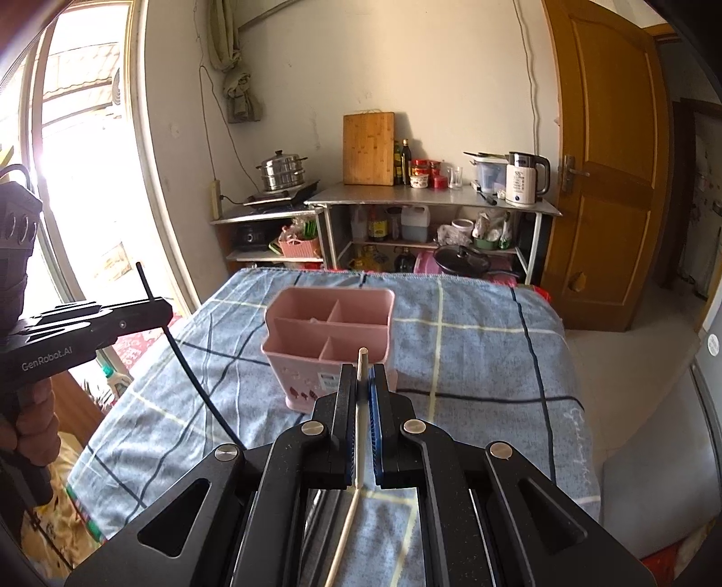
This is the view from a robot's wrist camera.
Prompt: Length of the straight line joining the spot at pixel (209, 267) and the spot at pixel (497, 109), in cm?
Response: 194.1 cm

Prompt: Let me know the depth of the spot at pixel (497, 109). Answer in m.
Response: 1.124 m

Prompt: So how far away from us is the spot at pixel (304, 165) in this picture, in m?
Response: 1.641 m

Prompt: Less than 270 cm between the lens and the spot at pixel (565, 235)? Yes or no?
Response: yes

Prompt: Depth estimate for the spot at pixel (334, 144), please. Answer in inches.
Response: 59.9 in

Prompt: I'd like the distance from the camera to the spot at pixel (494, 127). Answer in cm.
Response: 119.4 cm

